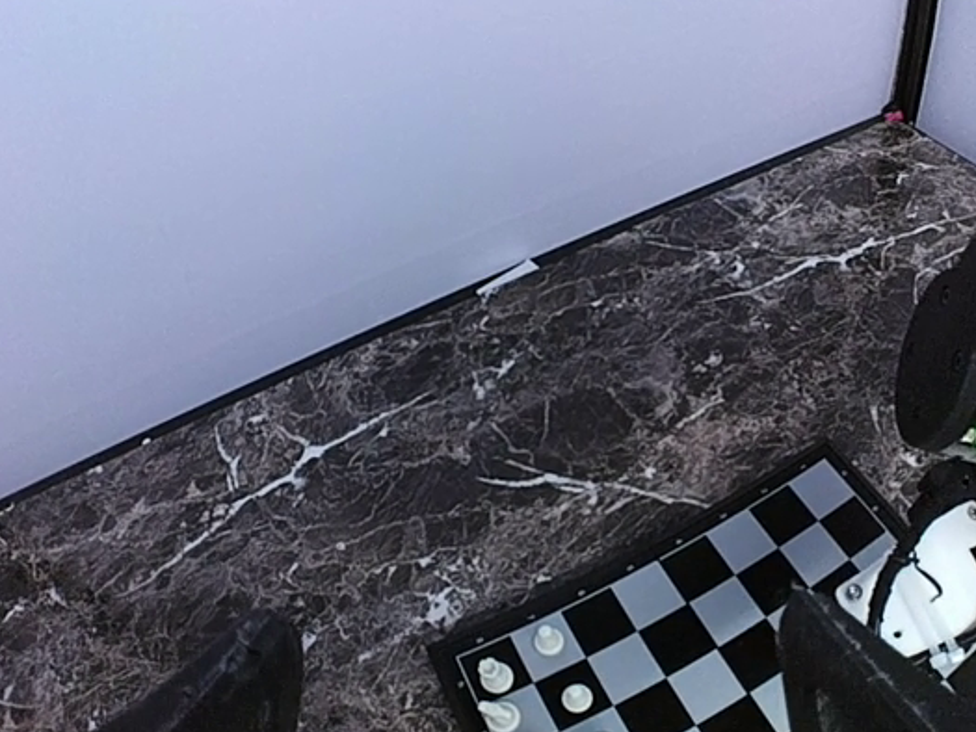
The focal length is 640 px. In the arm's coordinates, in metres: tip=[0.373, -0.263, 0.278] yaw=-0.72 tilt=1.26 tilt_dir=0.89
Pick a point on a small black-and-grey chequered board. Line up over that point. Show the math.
Small black-and-grey chequered board: at (668, 628)
Where the gripper would land: below the picture
Gap right in the picture ≈ 0.045 m
Gap up in the picture ≈ 0.081 m
Picture right, in the arm's axes = (cos(yaw), sin(yaw)) = (cos(-0.72), sin(-0.72)) = (0.752, -0.659)
Picture up, in the arm's axes = (-sin(yaw), cos(yaw)) = (0.659, 0.752)
Move = gap right × picture right + gap up × picture up = 0.045 × (0.752, -0.659) + 0.081 × (0.659, 0.752) = (0.087, 0.031) m
Target = tip + move = (0.373, -0.263) + (0.087, 0.031) = (0.460, -0.232) m
Distance to move = √(0.087² + 0.031²) = 0.092 m
Lined up before the move (within 0.02 m)? 0.092 ≥ 0.02, so no
